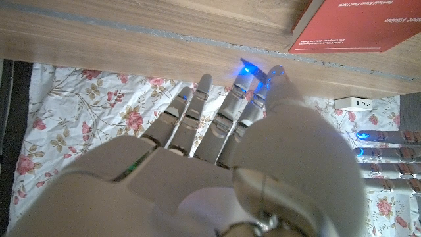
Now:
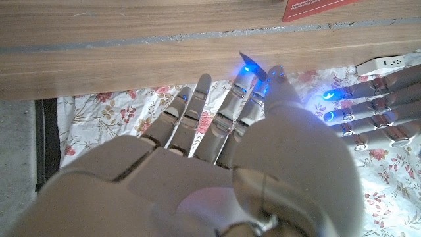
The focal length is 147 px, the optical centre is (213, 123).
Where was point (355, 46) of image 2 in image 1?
[338, 84]
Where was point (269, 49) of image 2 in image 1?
[268, 68]
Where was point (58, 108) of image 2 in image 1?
[33, 75]
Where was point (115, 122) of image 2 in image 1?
[99, 103]
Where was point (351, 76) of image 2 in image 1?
[330, 108]
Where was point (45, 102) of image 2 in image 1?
[17, 64]
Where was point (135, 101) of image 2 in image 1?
[126, 86]
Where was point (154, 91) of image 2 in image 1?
[148, 81]
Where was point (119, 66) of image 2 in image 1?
[118, 49]
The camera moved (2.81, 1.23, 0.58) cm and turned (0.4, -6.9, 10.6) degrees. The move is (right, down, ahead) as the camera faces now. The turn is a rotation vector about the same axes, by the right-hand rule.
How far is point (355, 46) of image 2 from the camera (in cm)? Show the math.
Match in image 1: (338, 84)
Lens distortion: small, but non-square pixels can throw off triangulation
Estimated depth ≈ 45.8 cm
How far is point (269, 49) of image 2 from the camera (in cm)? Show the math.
Match in image 1: (268, 68)
Lens distortion: small, but non-square pixels can throw off triangulation
Estimated depth ≈ 39.5 cm
